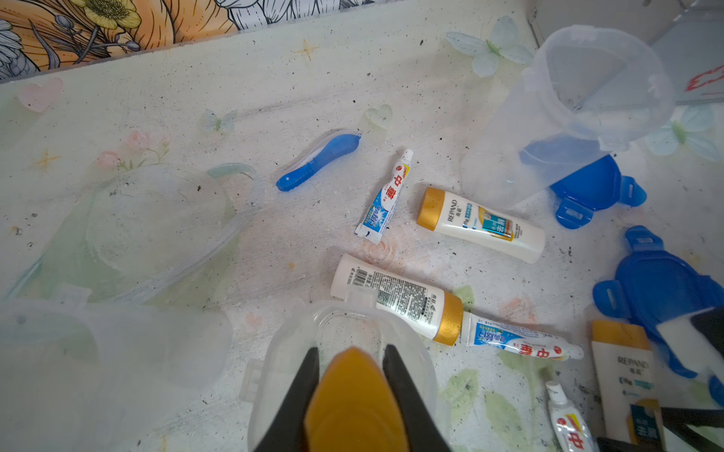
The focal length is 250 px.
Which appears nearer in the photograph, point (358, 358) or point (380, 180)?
point (358, 358)

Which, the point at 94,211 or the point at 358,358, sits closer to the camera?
the point at 358,358

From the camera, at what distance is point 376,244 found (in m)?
0.261

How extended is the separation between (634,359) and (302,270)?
312 mm

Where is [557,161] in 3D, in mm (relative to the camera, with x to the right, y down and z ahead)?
(144, -38, 180)

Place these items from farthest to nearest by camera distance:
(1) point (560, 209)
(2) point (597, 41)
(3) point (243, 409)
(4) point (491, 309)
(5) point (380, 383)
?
(1) point (560, 209) > (4) point (491, 309) > (3) point (243, 409) > (2) point (597, 41) > (5) point (380, 383)

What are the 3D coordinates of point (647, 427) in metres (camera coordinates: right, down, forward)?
(0.245, 0.163, 0.212)

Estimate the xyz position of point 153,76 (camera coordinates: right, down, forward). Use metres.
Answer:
(-0.256, -0.171, 0.324)

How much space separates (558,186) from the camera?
0.893 feet

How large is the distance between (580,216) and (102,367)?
0.479 m

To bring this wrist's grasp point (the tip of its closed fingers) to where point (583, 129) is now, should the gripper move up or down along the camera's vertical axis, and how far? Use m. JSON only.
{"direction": "up", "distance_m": 0.100}

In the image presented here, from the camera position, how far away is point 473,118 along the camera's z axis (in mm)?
307

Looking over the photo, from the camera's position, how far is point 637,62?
164 mm

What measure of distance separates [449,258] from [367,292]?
0.308 feet

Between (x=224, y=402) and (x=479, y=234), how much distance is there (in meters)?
0.270

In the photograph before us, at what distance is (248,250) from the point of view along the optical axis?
0.847 feet

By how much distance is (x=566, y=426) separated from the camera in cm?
21.2

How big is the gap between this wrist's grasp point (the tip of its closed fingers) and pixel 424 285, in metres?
0.153

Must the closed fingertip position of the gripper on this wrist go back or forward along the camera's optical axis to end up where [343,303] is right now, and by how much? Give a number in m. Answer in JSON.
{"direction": "forward", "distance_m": 0.140}

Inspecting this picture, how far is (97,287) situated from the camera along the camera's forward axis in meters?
0.247

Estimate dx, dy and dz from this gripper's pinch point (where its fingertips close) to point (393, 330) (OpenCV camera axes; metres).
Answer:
(0.036, 0.045, 0.135)

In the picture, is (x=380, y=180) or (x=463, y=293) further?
(x=380, y=180)

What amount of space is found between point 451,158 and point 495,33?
0.200 meters

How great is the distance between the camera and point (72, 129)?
0.990ft

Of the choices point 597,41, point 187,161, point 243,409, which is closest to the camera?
point 597,41

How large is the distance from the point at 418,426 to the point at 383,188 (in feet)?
0.714

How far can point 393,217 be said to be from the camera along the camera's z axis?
0.270 meters
